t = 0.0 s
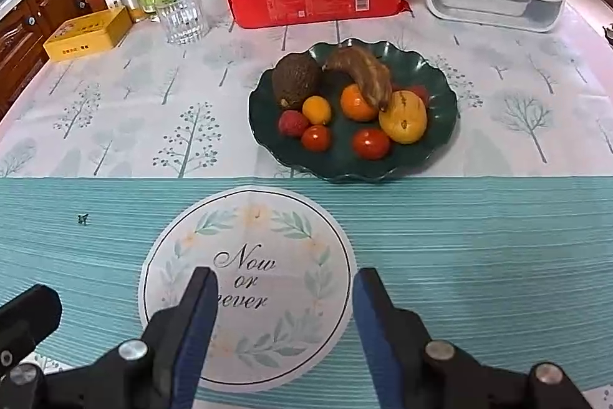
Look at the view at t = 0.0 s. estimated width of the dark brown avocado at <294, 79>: 65mm
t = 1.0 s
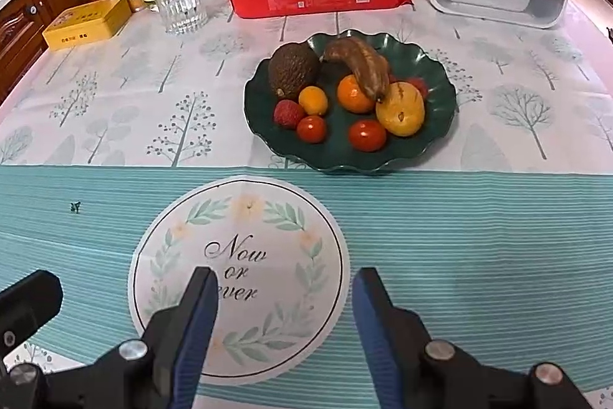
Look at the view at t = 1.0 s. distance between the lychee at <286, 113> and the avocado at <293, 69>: 54mm
